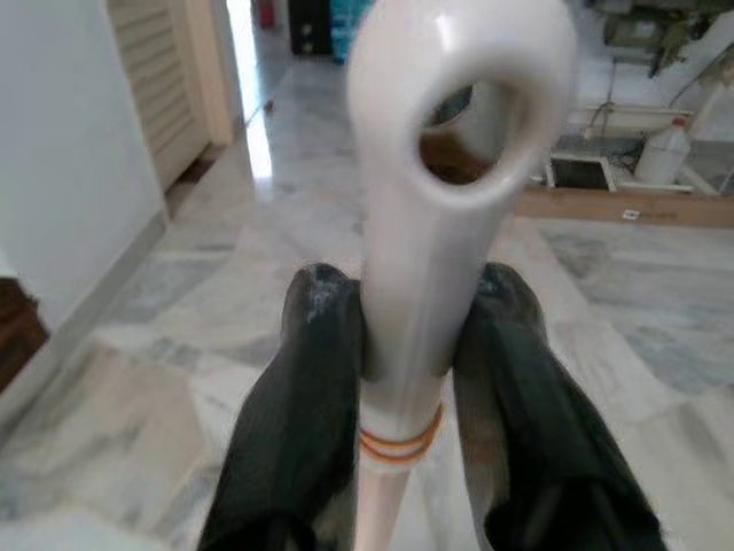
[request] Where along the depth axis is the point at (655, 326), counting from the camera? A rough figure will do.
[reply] About 117 centimetres from the camera.
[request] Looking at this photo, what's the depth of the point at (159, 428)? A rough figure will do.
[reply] Approximately 91 centimetres.
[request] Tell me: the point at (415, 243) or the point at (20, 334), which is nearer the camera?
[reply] The point at (415, 243) is the nearer one.
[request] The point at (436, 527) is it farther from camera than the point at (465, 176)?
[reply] yes
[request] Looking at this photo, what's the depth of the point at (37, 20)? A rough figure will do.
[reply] I'd estimate 90 centimetres.
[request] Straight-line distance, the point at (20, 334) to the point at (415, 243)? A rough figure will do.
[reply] Roughly 109 centimetres.
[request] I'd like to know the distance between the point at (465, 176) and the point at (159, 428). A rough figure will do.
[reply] Best guess: 99 centimetres.
